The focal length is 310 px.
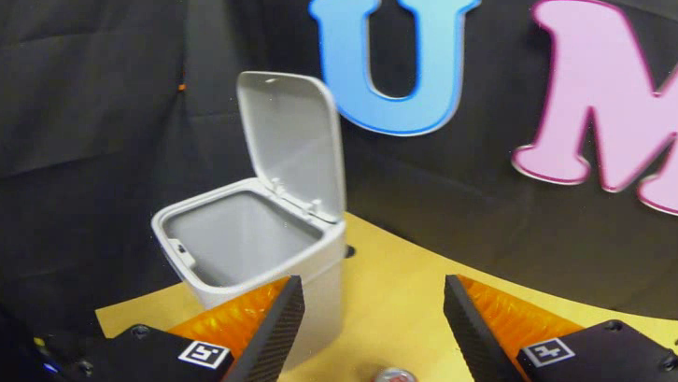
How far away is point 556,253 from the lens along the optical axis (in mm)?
430

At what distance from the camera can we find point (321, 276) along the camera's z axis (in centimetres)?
34.4

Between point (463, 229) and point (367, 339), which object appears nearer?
point (367, 339)

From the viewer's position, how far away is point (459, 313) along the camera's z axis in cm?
11.6

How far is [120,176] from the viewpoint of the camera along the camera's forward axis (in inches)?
27.79

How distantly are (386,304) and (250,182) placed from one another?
0.369 m

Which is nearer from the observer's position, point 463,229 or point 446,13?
point 446,13

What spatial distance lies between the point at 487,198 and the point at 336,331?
376 mm

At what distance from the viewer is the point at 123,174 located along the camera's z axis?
0.703 meters

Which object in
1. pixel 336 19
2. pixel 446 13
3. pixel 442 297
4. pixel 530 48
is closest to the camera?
pixel 530 48

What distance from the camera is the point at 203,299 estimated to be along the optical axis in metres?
0.267

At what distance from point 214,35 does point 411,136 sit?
24.57 inches

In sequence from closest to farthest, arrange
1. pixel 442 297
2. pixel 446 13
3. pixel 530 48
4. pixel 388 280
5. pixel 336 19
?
pixel 530 48
pixel 446 13
pixel 336 19
pixel 442 297
pixel 388 280

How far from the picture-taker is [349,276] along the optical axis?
2.139ft

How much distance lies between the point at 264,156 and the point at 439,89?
1.001 ft

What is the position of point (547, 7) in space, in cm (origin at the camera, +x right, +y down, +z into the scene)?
(28.2, -27.5, 25.7)

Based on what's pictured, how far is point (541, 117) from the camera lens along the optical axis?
0.351m

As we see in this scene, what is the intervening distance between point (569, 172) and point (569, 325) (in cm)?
38.8

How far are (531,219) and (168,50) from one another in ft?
2.976

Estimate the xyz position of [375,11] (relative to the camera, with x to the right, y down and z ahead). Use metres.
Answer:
(0.059, -0.354, 0.434)

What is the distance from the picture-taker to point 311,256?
1.044 feet

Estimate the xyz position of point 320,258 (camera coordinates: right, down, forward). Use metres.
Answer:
(-0.021, 0.086, 0.330)
